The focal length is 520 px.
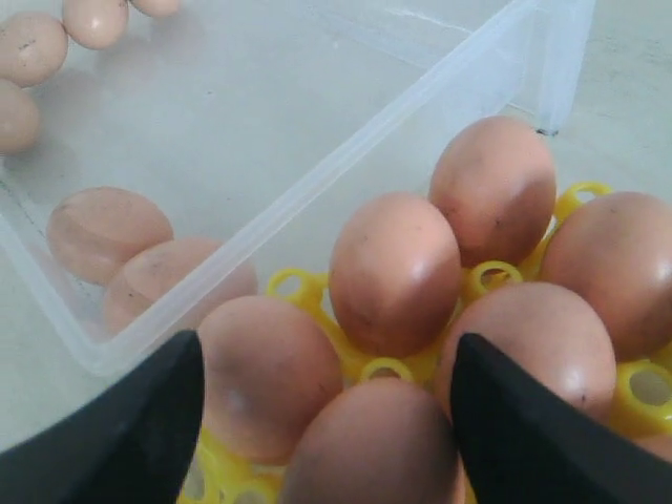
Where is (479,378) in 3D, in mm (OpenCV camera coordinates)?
(28, 29, 102)

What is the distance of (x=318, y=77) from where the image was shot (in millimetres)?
329

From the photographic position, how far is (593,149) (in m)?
0.26

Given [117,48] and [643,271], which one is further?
[117,48]

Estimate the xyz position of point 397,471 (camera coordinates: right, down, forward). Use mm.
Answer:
(12, 45, 98)

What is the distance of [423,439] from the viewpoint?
10.4cm

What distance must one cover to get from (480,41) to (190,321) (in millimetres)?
158

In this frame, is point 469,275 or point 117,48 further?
point 117,48

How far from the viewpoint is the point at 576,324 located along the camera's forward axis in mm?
124

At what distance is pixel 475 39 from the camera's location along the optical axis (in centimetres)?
21.4

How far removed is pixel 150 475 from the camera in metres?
0.09

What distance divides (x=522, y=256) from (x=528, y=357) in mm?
57

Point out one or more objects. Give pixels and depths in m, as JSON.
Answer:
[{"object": "tray", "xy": [482, 276], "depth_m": 0.165}, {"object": "egg", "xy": [373, 441], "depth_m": 0.102}]

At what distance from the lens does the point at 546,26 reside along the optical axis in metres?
0.23

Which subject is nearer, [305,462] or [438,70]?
[305,462]

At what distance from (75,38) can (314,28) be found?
0.16 metres

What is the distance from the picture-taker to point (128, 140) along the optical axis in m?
0.32

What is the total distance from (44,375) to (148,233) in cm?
7.7
